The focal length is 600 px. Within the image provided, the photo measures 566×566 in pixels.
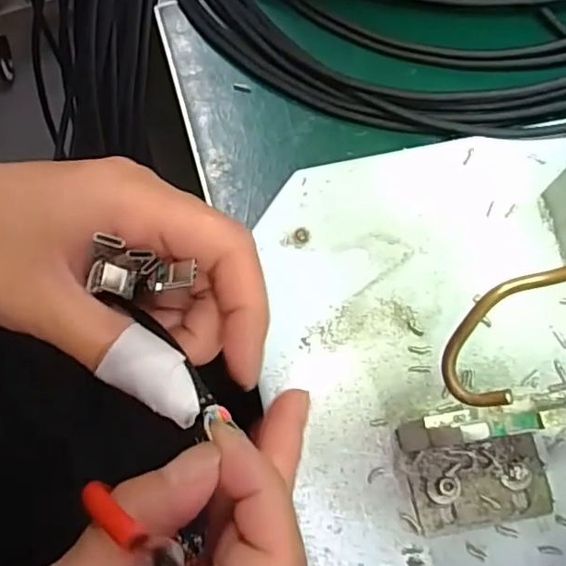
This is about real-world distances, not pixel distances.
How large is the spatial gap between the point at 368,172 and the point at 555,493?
0.147m

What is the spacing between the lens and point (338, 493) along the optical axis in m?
0.220

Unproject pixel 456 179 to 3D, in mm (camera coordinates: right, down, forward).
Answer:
(74, -43, 266)

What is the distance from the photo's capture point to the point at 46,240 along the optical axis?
168 mm

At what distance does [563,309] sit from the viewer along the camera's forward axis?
0.818 ft

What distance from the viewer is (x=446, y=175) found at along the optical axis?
0.873ft

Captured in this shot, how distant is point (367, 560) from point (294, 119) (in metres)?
0.193

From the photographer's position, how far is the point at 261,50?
296 millimetres

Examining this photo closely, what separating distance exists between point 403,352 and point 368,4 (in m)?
0.174

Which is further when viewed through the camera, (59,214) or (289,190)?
(289,190)

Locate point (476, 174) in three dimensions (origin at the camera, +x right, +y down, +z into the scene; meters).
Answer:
(0.082, -0.046, 0.267)

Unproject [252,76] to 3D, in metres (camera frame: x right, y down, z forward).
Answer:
(-0.015, -0.097, 0.293)

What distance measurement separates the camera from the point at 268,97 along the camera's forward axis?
0.951 ft

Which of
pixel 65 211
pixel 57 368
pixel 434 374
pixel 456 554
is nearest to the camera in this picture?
pixel 65 211

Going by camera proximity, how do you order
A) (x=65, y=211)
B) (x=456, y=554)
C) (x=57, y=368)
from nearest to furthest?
(x=65, y=211) → (x=456, y=554) → (x=57, y=368)

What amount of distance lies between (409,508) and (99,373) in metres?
0.125

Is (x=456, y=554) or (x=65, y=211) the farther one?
(x=456, y=554)

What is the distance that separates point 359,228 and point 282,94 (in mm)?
81

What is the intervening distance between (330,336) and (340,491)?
2.36 inches

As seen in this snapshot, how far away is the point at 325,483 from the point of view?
0.725 ft

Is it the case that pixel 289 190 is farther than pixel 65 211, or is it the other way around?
pixel 289 190

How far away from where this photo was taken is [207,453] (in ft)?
0.532

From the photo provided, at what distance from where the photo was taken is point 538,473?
226 millimetres
